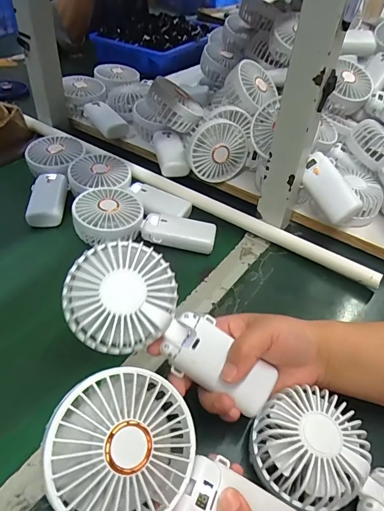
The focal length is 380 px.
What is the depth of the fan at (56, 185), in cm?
56.0
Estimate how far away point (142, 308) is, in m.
0.279
